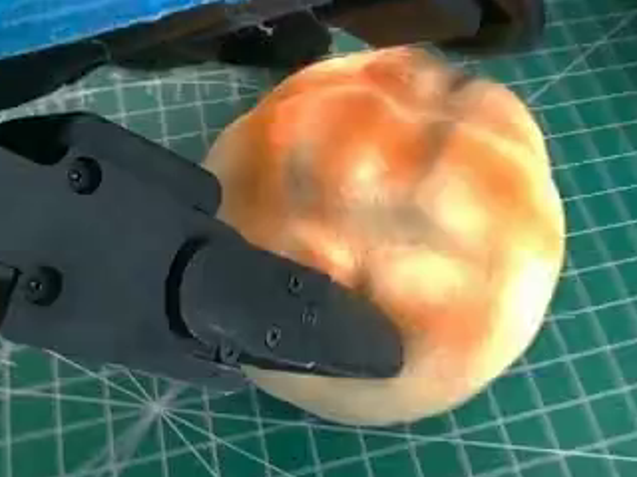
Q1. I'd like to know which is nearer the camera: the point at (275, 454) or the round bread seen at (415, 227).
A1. round bread seen at (415, 227)

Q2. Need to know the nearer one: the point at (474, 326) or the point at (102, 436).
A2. point at (474, 326)

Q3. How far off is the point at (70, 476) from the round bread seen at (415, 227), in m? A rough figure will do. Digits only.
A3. 0.08

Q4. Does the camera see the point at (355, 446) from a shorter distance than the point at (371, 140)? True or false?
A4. false

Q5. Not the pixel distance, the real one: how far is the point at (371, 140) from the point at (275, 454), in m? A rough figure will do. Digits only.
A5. 0.07

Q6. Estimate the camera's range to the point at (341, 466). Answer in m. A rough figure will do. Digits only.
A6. 0.16

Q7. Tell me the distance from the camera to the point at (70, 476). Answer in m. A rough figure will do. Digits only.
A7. 0.16

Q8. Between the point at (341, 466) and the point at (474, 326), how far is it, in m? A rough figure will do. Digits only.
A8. 0.05

